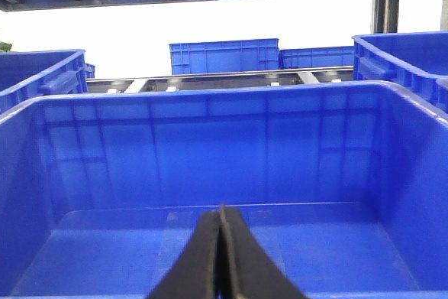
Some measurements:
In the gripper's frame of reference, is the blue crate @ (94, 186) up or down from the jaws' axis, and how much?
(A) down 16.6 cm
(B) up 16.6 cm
(A) down 16.6 cm

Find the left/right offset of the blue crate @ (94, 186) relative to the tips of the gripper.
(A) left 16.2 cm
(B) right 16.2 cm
(A) left 16.2 cm

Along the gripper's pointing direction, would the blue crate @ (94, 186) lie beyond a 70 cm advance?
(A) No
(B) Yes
(A) No

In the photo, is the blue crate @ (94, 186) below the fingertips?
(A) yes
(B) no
(B) no

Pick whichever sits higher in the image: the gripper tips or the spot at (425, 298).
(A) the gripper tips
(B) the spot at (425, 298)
(A) the gripper tips

